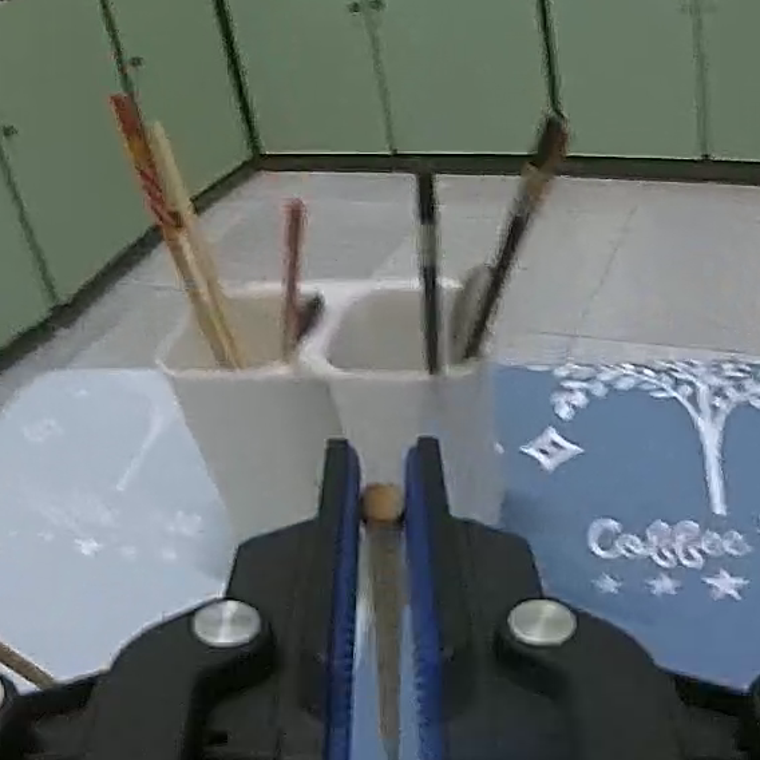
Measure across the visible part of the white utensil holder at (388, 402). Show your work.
Real size ≈ 6.7 cm
Edges: (335, 408), (492, 399)
Size in the image = √((492 − 335)² + (408 − 399)²) = 157 px
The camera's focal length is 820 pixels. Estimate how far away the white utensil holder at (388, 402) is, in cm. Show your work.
Depth = focal length × real size / size in the image = 820 × 6.7 / 157 = 35.0 cm
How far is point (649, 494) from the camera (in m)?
0.401
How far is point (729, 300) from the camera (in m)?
1.424
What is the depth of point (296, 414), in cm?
36.0
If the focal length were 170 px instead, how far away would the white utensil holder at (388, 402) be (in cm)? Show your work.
Depth = focal length × real size / size in the image = 170 × 6.7 / 157 = 7.3 cm
